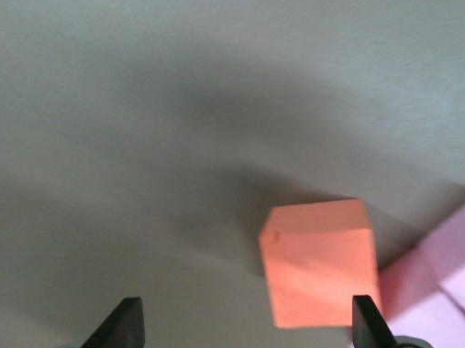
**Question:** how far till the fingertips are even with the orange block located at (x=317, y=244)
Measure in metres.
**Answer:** The axial distance from the jaws to the orange block located at (x=317, y=244) is 0.034m.

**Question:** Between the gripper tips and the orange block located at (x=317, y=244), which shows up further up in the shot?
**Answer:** In the shot, the orange block located at (x=317, y=244) appears further up.

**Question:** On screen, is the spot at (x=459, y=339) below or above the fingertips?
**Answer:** The spot at (x=459, y=339) appears below the fingertips in the photo.

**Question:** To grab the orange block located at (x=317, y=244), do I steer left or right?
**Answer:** Relative to the end effector, the orange block located at (x=317, y=244) falls on the right.

